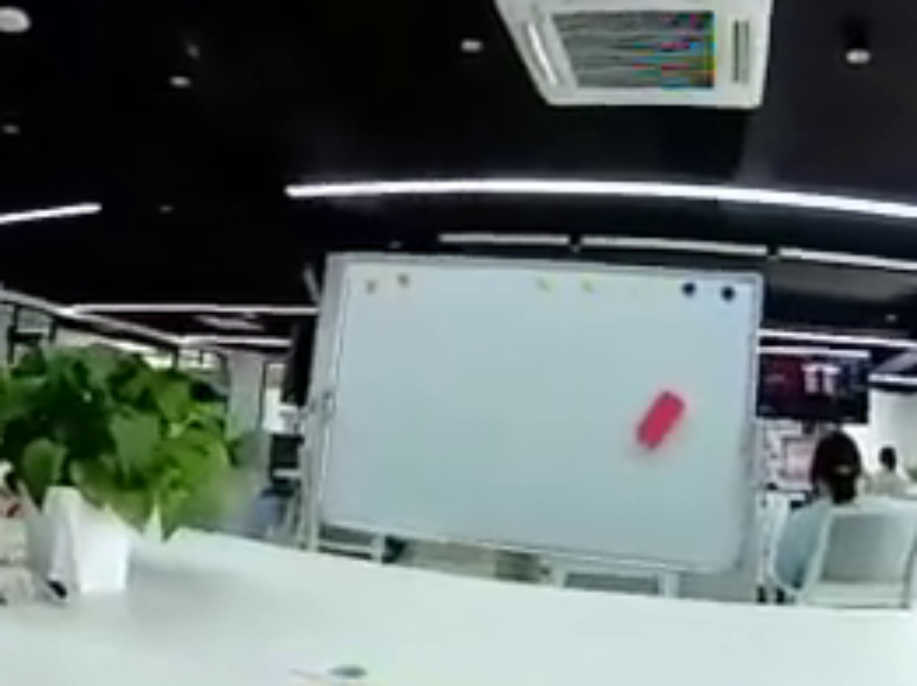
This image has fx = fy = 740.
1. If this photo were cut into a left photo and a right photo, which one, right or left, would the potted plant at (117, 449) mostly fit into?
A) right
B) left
B
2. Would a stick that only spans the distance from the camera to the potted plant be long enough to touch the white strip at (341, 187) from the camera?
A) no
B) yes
A
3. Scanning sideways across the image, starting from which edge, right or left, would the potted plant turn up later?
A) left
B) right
B
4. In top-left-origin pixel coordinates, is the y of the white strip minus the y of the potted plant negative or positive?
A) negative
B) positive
A
